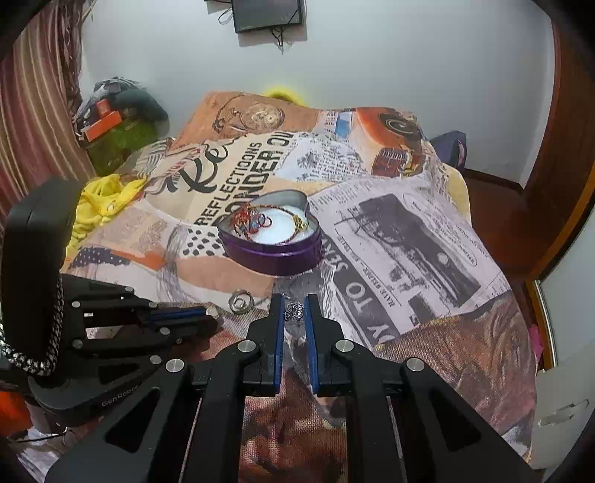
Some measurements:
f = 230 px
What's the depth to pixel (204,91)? Roughly 123.1 centimetres.
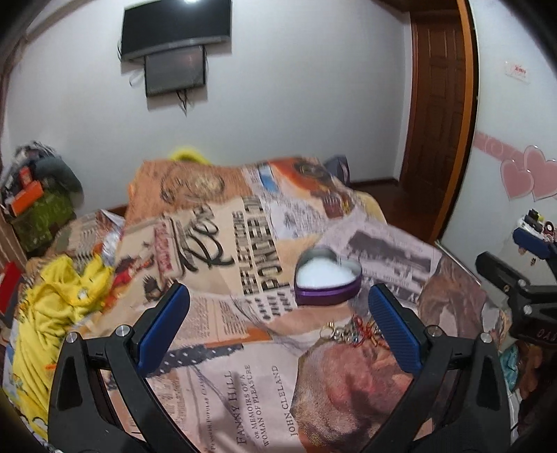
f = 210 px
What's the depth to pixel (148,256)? Roughly 40.7 centimetres.
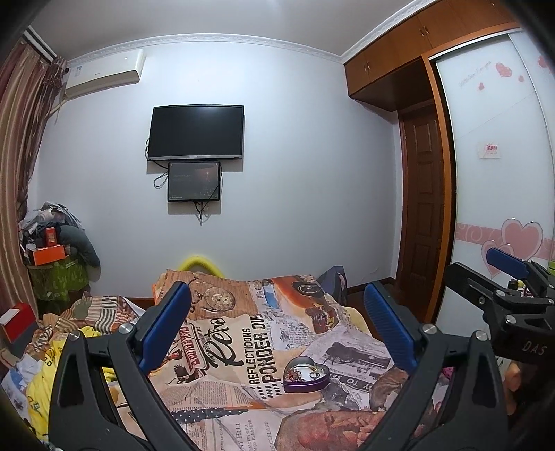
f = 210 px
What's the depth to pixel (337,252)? Roughly 193.3 centimetres.
